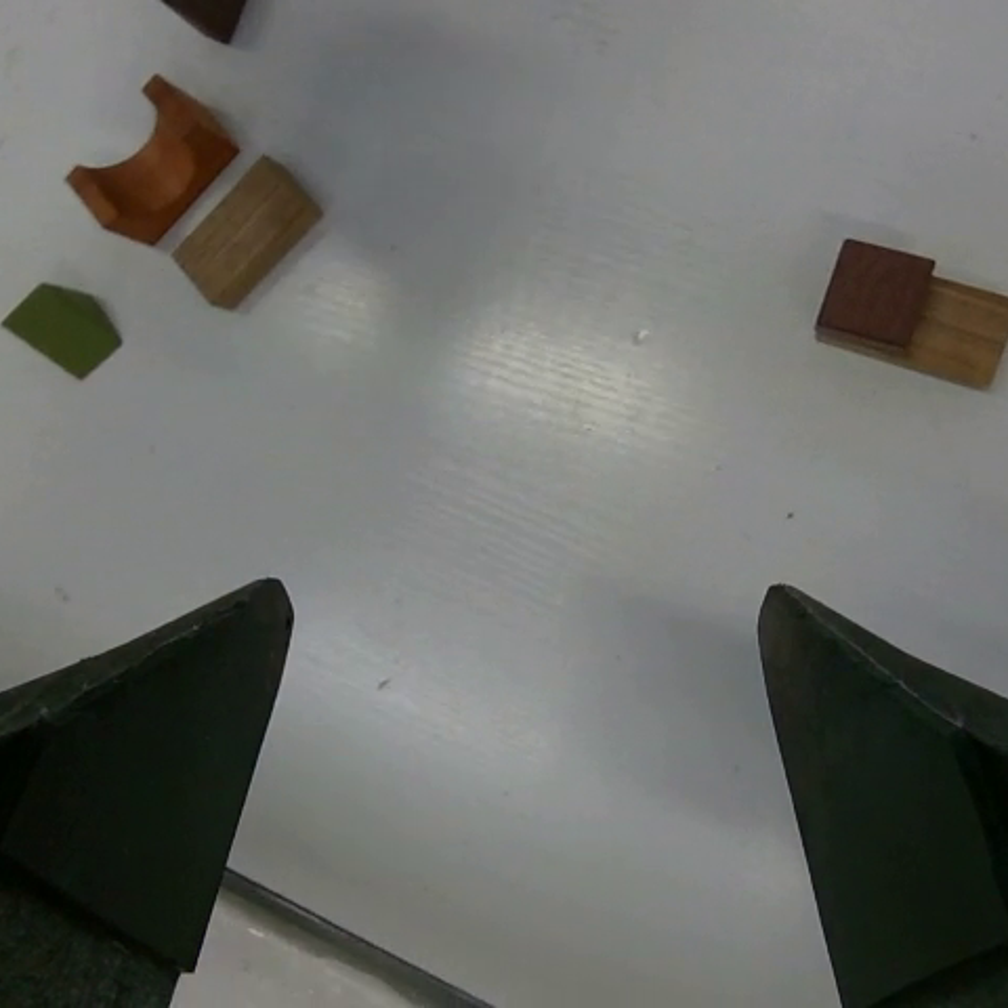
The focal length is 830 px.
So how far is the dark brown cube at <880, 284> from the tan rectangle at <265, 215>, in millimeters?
Approx. 238 mm.

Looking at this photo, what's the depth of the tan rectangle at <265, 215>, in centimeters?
Approx. 33.3 cm.

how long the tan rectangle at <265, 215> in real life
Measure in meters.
Approx. 0.061 m.

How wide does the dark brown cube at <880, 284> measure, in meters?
Approx. 0.030 m.

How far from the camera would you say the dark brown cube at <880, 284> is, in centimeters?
Approx. 26.8 cm.

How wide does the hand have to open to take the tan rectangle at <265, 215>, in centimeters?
Approx. 3.3 cm.

